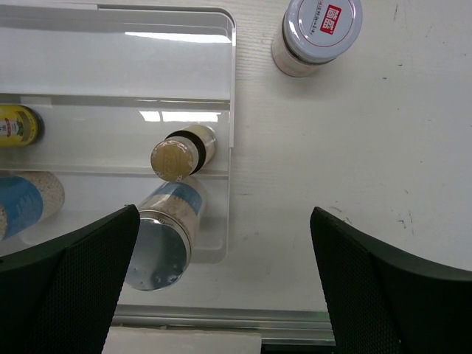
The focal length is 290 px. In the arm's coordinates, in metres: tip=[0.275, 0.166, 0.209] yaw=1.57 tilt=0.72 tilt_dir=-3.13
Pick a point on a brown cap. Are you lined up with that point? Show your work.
Brown cap: at (172, 162)
Spot straight below the gripper: (232, 168)
Error right in the image ≈ -0.035 m
Error up in the image ≈ 0.022 m
Image right, in the arm's axes = (cos(yaw), sin(yaw)) = (cos(1.57), sin(1.57)) = (0.001, 1.000)
Image up, in the arm's axes = (-sin(yaw), cos(yaw)) = (-1.000, 0.001)
Move = error right × image right + error up × image up = -0.035 × (0.001, 1.000) + 0.022 × (-1.000, 0.001) = (-0.022, -0.035) m
New position = tip + move = (0.275, 0.166) + (-0.022, -0.035) = (0.253, 0.131) m
Distance to move = √((-0.022)² + (-0.035)²) = 0.041 m
Lined up (within 0.02 m)? 0.041 ≥ 0.02, so no
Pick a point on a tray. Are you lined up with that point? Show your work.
Tray: at (115, 77)
Spot straight below the gripper: (232, 168)
Error right in the image ≈ -0.131 m
Error up in the image ≈ 0.101 m
Image right, in the arm's axes = (cos(yaw), sin(yaw)) = (cos(1.57), sin(1.57)) = (0.001, 1.000)
Image up, in the arm's axes = (-sin(yaw), cos(yaw)) = (-1.000, 0.001)
Move = error right × image right + error up × image up = -0.131 × (0.001, 1.000) + 0.101 × (-1.000, 0.001) = (-0.101, -0.131) m
New position = tip + move = (0.275, 0.166) + (-0.101, -0.131) = (0.174, 0.035) m
Distance to move = √((-0.101)² + (-0.131)²) = 0.165 m
Lined up (within 0.02 m)? 0.165 ≥ 0.02, so no
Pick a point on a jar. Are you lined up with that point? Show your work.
Jar: at (318, 29)
Spot straight below the gripper: (232, 168)
Error right in the image ≈ 0.071 m
Error up in the image ≈ 0.124 m
Image right, in the arm's axes = (cos(yaw), sin(yaw)) = (cos(1.57), sin(1.57)) = (0.001, 1.000)
Image up, in the arm's axes = (-sin(yaw), cos(yaw)) = (-1.000, 0.001)
Move = error right × image right + error up × image up = 0.071 × (0.001, 1.000) + 0.124 × (-1.000, 0.001) = (-0.124, 0.071) m
New position = tip + move = (0.275, 0.166) + (-0.124, 0.071) = (0.151, 0.237) m
Distance to move = √((-0.124)² + 0.071²) = 0.143 m
Lined up (within 0.02 m)? 0.143 ≥ 0.02, so no
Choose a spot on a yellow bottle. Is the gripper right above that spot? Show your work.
Yellow bottle: at (22, 127)
Spot straight below the gripper: (232, 168)
Error right in the image ≈ -0.215 m
Error up in the image ≈ 0.046 m
Image right, in the arm's axes = (cos(yaw), sin(yaw)) = (cos(1.57), sin(1.57)) = (0.001, 1.000)
Image up, in the arm's axes = (-sin(yaw), cos(yaw)) = (-1.000, 0.001)
Move = error right × image right + error up × image up = -0.215 × (0.001, 1.000) + 0.046 × (-1.000, 0.001) = (-0.046, -0.215) m
New position = tip + move = (0.275, 0.166) + (-0.046, -0.215) = (0.229, -0.049) m
Distance to move = √((-0.046)² + (-0.215)²) = 0.220 m
Lined up (within 0.02 m)? 0.220 ≥ 0.02, so no
